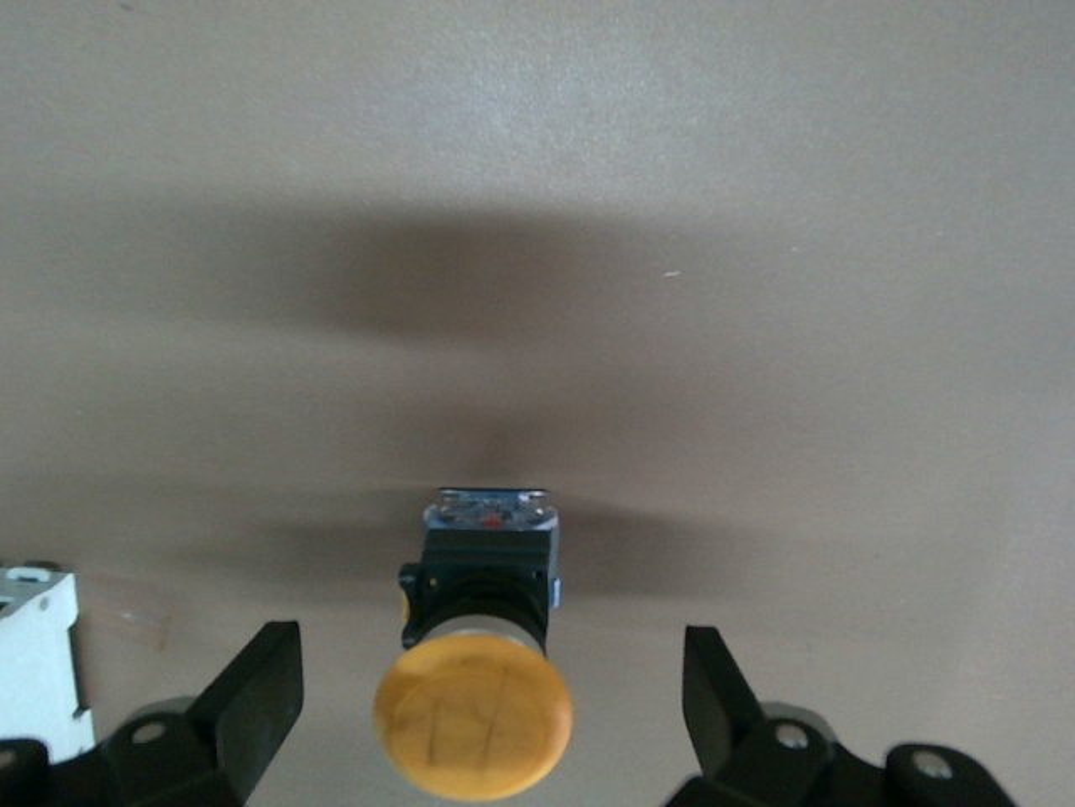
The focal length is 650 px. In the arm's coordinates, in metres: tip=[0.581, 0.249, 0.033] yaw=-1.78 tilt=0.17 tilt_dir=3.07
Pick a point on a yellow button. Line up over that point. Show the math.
Yellow button: pixel (472, 706)
Where the gripper would land: (498, 642)
Gap right in the image ≈ -0.004 m
Gap up in the image ≈ 0.017 m (measured parallel to the ground, though from here the point appears below the landing spot)
Image right, in the arm's axes = (cos(yaw), sin(yaw)) = (cos(-1.78), sin(-1.78)) = (-0.208, -0.978)
Image up, in the arm's axes = (-sin(yaw), cos(yaw)) = (0.978, -0.208)
Move = gap right × image right + gap up × image up = -0.004 × (-0.208, -0.978) + 0.017 × (0.978, -0.208) = (0.017, 0.000) m
Goal = tip + move = (0.581, 0.249) + (0.017, 0.000) = (0.598, 0.249) m
Length of the move = √(0.017² + 0.000²) = 0.017 m
Lined up before the move (within 0.02 m)? 0.017 < 0.02, so yes
